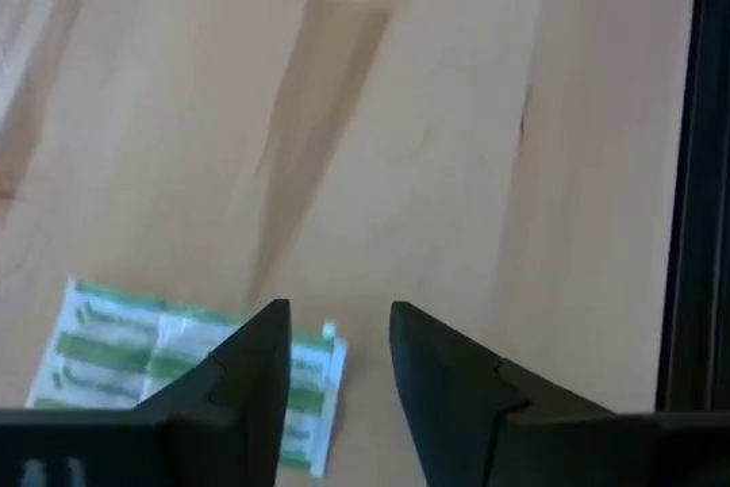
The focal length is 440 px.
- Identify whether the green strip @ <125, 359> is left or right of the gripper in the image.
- left
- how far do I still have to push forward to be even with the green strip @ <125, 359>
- 0.020 m
